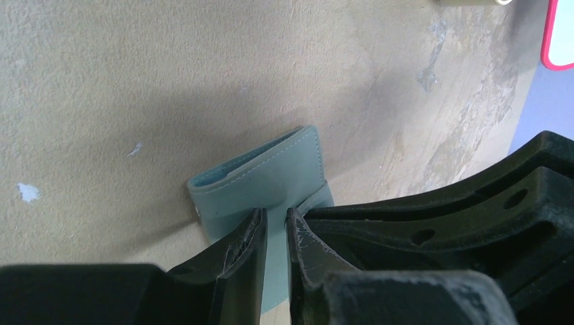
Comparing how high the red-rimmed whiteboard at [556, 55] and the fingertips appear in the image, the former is higher.
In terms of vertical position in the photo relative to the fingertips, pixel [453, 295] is further down.
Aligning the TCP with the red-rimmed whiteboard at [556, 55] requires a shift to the right.
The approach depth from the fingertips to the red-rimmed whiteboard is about 21 cm.
